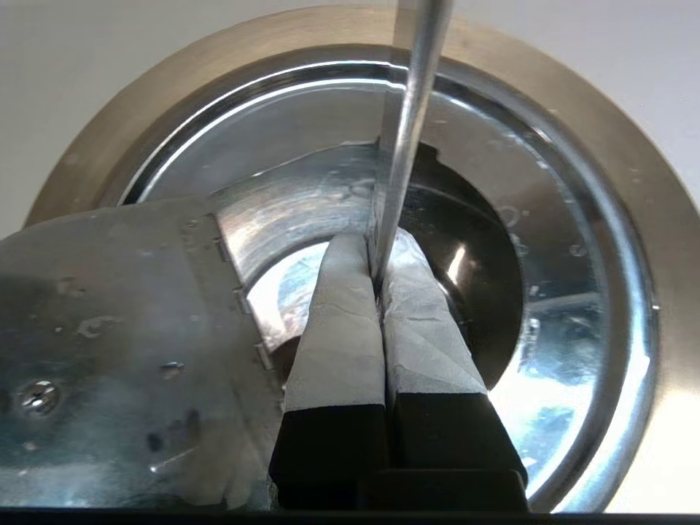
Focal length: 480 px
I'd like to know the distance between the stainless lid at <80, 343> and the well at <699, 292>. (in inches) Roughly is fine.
Somewhere around 10 inches.
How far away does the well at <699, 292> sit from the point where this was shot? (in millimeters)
206 millimeters or so.
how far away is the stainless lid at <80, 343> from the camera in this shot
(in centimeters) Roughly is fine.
It's about 16 centimeters away.
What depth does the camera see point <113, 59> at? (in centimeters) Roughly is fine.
The depth is 24 centimeters.
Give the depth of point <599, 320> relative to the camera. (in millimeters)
199 millimeters from the camera.
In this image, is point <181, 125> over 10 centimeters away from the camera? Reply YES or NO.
YES
